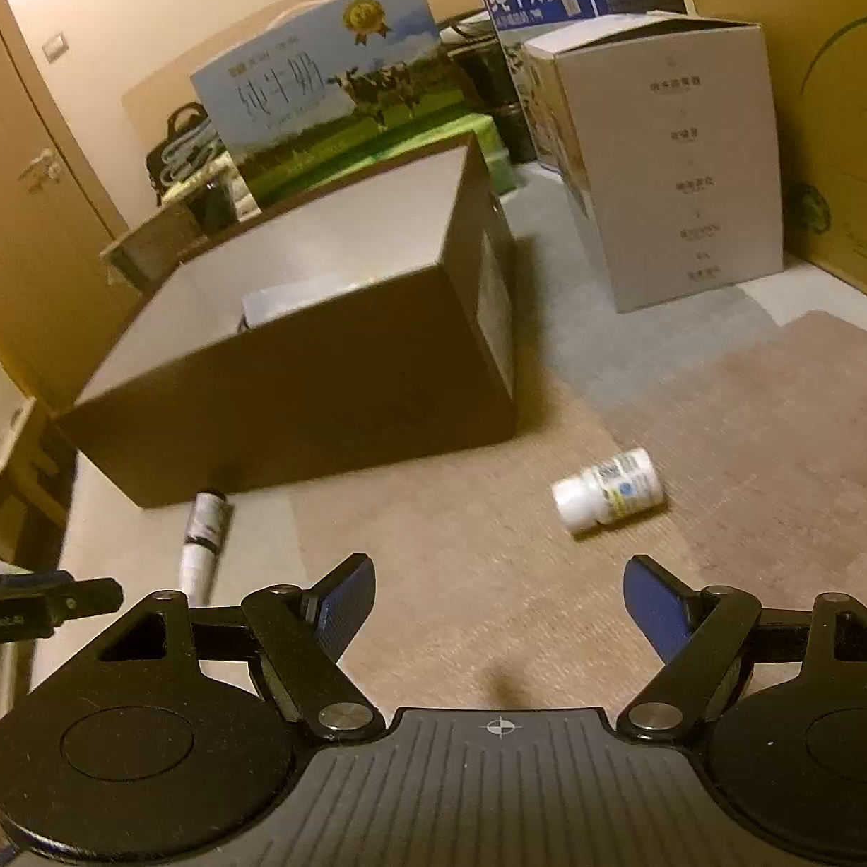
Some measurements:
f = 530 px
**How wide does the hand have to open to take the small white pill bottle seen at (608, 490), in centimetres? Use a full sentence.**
The breadth of the small white pill bottle seen at (608, 490) is about 3.0 centimetres.

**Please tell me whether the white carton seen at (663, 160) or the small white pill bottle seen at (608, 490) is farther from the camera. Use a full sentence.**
Given the white carton seen at (663, 160) and the small white pill bottle seen at (608, 490), the farther one from the lens is the white carton.

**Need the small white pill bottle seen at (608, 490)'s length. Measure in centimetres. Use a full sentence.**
Physically, the small white pill bottle seen at (608, 490) is about 4.9 centimetres in length.

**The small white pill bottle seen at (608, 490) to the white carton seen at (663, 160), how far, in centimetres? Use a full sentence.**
The distance separating the small white pill bottle seen at (608, 490) and the white carton seen at (663, 160) is roughly 20.1 centimetres.

